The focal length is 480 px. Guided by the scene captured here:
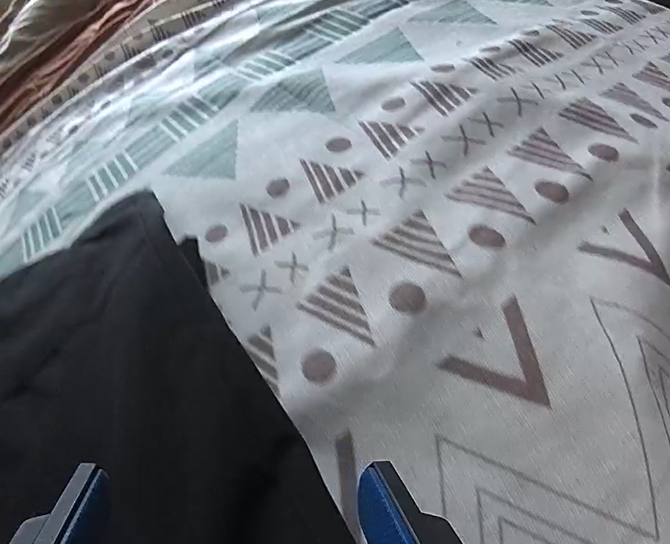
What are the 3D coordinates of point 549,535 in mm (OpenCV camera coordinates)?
(74, 79, 127)

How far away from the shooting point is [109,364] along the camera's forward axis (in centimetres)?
20.9

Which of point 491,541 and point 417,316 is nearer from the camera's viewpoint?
point 491,541

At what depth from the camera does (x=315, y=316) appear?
209 mm

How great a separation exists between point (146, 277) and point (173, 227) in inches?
2.38

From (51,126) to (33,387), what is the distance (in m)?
0.411

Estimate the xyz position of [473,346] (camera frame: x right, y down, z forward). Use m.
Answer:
(0.053, 0.026, 0.176)

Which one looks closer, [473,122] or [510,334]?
[510,334]

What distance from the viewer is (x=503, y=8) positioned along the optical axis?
347mm

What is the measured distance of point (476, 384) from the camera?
166 millimetres

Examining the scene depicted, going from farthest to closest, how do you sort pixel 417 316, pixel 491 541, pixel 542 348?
pixel 417 316 > pixel 542 348 > pixel 491 541

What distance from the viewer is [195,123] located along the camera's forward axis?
36.3cm

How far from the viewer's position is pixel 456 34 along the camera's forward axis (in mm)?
329

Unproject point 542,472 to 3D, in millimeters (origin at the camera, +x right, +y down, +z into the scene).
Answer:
(72, 62, 140)

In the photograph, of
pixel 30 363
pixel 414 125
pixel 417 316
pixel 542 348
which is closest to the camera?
pixel 542 348

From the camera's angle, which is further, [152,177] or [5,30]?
[5,30]

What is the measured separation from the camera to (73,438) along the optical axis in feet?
0.613

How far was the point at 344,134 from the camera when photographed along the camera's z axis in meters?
0.283

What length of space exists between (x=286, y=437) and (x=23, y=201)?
408mm

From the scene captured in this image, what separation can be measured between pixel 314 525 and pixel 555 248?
0.144 metres

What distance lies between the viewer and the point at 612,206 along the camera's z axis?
0.193 metres

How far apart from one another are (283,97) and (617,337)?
0.272 m
